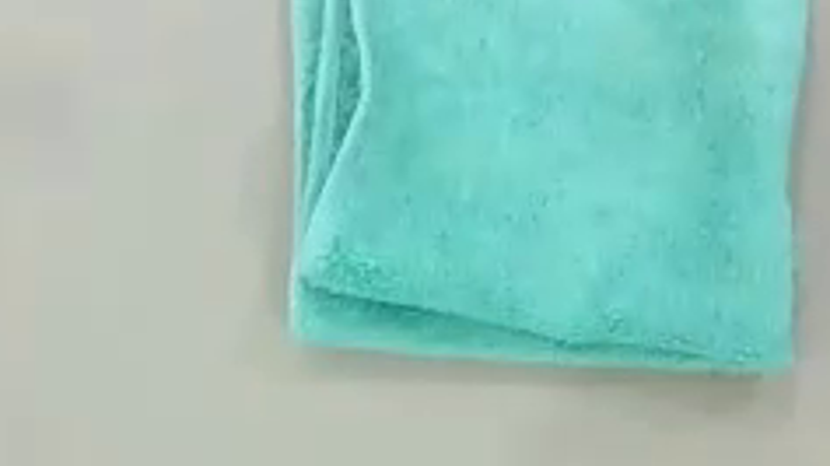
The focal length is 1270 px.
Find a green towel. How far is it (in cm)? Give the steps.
Position in the image: (548, 36)
Edges: (295, 87), (792, 112)
Size in pixels = √((792 − 295)² + (112 − 87)²) = 498 px
Physical size ≈ 17.2 cm
Distance from the camera = focal length × physical size / size in pixels = 1270 × 17.2 / 498 = 43.9 cm
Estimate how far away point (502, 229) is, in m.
0.415
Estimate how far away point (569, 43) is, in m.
0.416
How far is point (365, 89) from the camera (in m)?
0.421
